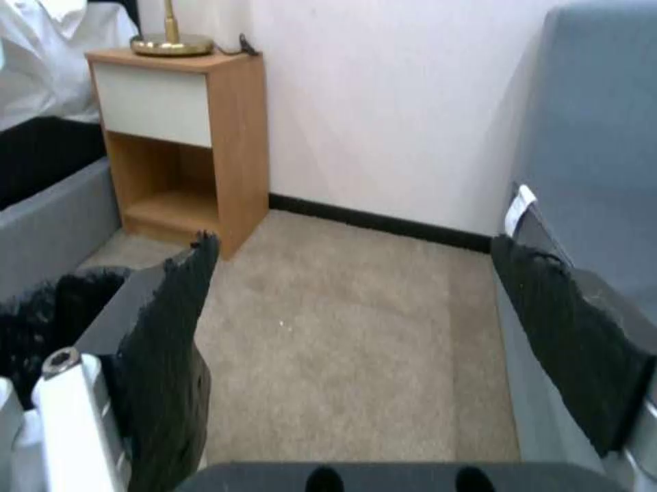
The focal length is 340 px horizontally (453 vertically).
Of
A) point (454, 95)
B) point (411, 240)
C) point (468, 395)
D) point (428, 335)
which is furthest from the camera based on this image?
point (411, 240)

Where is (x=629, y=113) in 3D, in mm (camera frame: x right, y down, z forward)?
(695, -235, 764)

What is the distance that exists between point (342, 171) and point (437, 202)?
33.9cm

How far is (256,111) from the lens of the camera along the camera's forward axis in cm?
111.7

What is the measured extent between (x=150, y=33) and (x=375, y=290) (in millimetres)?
997

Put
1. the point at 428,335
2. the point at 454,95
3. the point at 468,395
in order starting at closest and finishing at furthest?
the point at 468,395 < the point at 428,335 < the point at 454,95

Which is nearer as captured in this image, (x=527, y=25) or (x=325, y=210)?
(x=527, y=25)

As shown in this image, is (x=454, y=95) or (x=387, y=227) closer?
(x=454, y=95)

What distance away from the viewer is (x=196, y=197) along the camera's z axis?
1.208 meters

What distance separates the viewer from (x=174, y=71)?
0.874 m

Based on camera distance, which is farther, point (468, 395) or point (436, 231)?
point (436, 231)

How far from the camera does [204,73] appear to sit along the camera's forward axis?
85.7 cm

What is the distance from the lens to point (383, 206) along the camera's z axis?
1191 mm

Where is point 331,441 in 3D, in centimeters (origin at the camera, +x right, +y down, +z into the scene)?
(0.5, 27.9, 63.8)

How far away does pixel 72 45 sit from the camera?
96.5 cm

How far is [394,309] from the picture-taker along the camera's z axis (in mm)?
920

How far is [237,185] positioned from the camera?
1.061 m

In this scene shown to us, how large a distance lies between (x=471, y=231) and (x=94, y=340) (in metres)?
1.186

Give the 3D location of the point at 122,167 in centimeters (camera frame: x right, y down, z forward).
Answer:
(-67.2, -19.7, 107.8)

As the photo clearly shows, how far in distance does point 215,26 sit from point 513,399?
122.7cm

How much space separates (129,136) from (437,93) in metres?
0.996

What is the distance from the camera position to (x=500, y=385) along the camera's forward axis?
75.3 centimetres

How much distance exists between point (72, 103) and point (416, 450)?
1.131 meters
